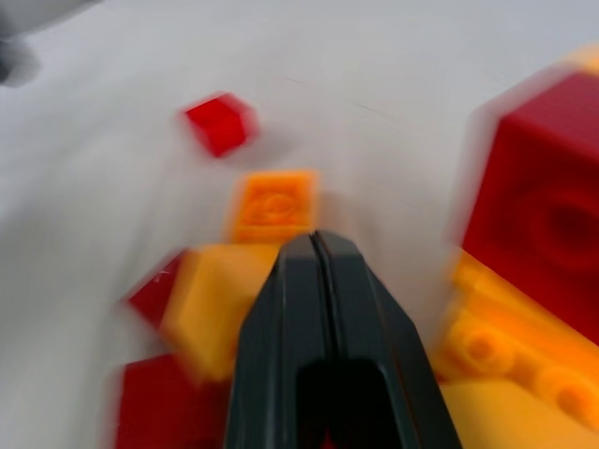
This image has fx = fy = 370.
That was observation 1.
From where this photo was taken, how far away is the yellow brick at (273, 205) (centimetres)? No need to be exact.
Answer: 14 cm.
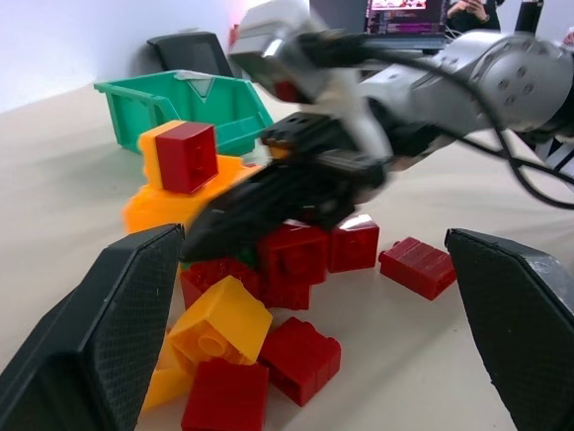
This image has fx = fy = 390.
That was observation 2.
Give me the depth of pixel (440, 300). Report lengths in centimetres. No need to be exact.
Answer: 25 cm.
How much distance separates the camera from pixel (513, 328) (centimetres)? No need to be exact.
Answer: 7 cm.
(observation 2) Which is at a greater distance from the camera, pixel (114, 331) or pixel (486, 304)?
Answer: Pixel (486, 304).
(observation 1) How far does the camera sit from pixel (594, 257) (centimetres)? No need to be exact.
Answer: 7 cm.
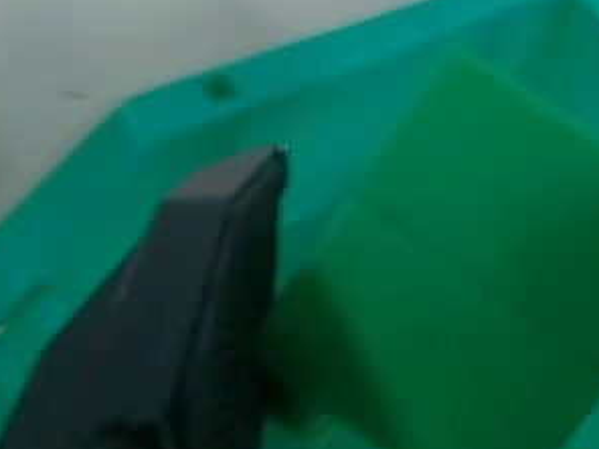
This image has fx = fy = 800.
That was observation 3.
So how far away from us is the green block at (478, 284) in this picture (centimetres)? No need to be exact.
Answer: 8 cm.
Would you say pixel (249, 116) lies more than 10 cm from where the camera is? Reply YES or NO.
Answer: YES.
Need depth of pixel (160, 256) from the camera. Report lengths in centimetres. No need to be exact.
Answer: 8 cm.
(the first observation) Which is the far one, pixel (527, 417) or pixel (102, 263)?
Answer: Pixel (102, 263).
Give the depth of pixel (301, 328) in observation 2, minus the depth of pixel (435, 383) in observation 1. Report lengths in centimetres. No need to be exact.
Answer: 15 cm.
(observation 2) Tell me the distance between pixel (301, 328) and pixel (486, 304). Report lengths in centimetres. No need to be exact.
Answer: 13 cm.
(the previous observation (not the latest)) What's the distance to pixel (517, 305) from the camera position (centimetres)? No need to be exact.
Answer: 7 cm.
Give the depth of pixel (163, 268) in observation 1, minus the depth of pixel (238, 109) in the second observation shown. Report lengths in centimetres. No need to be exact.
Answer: -37 cm.
